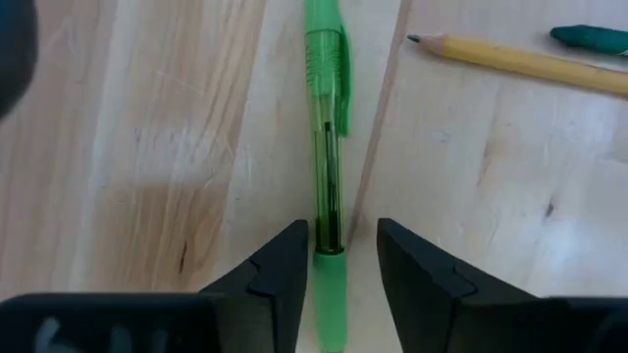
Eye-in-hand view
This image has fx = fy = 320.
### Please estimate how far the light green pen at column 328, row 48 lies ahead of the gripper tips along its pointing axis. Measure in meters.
0.010 meters.

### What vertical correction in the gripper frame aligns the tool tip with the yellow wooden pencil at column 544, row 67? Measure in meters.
Up: 0.055 meters.

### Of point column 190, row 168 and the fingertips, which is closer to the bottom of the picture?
The fingertips.

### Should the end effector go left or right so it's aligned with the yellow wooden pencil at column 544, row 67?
Right.

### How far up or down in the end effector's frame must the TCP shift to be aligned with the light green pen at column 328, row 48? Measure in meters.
Up: 0.060 meters.

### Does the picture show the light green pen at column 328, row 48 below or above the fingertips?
Above.

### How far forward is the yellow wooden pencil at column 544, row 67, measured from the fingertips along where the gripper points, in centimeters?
2.3 centimeters.

